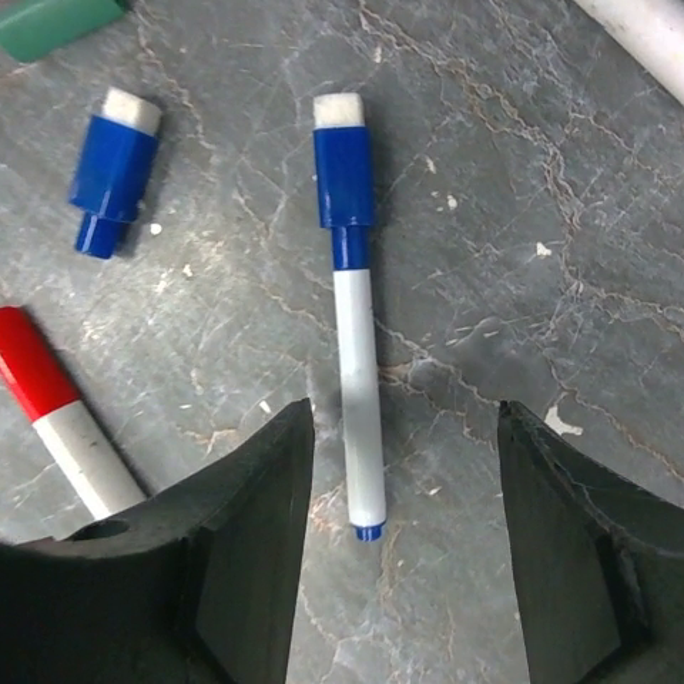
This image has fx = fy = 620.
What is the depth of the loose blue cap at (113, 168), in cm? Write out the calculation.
Physical size ≈ 4.0 cm
Edges: (87, 253), (136, 95)
Size in pixels = sqrt((136 - 87)^2 + (253 - 95)^2) = 165 px
Depth = focal length * physical size / size in pixels = 620 * 4.0 / 165 = 15.0 cm
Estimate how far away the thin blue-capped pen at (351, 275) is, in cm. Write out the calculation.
Physical size ≈ 11.3 cm
Edges: (337, 93), (373, 540)
Size in pixels = sqrt((373 - 337)^2 + (540 - 93)^2) = 448 px
Depth = focal length * physical size / size in pixels = 620 * 11.3 / 448 = 15.6 cm
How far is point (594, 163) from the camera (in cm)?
15.5
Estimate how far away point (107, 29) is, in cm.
15.4
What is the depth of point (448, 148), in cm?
15.6
